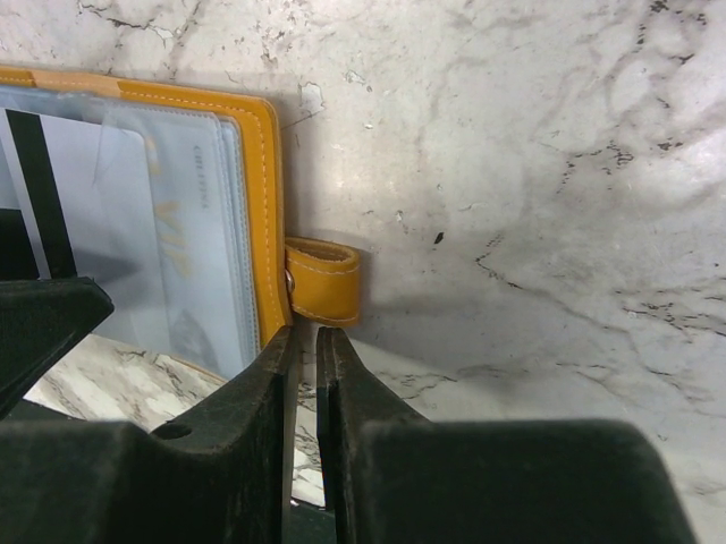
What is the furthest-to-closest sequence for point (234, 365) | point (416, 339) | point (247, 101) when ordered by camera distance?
point (234, 365) > point (416, 339) > point (247, 101)

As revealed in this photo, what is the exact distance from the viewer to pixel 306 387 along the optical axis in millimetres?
174

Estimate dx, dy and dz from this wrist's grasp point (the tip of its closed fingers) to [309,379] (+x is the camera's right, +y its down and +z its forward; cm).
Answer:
(-0.3, 1.8, 2.4)

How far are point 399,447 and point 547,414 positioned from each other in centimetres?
11.9

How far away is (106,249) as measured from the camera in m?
0.166

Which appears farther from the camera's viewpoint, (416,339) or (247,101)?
(416,339)

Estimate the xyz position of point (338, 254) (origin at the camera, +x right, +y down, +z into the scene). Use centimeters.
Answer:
(-0.7, -0.5, 13.9)

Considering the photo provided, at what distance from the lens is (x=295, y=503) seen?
21.7 centimetres

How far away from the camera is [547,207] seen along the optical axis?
113 mm

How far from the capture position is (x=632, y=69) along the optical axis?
95 millimetres

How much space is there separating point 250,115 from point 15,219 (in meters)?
0.110

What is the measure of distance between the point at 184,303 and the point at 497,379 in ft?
0.342

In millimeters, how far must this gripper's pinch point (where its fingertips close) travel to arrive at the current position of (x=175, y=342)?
61

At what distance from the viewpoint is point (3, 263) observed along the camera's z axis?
171mm

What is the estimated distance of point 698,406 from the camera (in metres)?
0.119

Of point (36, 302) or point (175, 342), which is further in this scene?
point (175, 342)

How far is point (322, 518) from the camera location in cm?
21.1

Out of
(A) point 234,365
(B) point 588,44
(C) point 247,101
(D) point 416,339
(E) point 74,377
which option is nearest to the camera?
(B) point 588,44

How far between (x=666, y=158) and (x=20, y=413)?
1.235ft

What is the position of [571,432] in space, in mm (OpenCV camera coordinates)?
(14, 11, 34)

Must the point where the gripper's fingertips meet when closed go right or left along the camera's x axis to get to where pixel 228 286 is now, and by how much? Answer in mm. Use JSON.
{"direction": "left", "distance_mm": 27}

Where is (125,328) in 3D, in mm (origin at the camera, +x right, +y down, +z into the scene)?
(-91, 21, 182)

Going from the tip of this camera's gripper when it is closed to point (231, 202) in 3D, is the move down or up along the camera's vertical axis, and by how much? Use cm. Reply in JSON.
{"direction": "up", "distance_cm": 3.9}

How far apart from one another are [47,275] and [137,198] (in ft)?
0.206

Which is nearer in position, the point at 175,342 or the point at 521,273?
the point at 521,273

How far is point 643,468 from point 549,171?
0.087 meters

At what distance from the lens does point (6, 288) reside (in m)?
0.131
